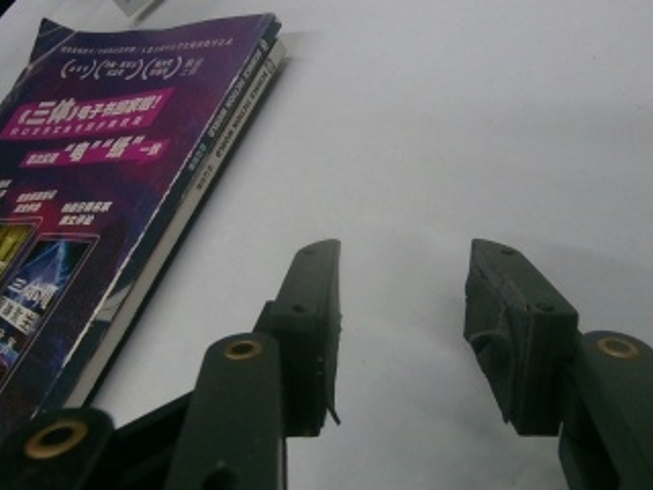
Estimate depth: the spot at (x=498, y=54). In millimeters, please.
151 millimeters
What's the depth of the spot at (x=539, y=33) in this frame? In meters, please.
0.15 meters
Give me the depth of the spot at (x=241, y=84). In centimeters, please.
19 centimeters
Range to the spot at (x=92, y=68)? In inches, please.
10 inches
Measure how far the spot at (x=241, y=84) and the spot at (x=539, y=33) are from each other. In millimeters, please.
117 millimeters
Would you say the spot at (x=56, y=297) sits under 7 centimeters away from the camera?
No
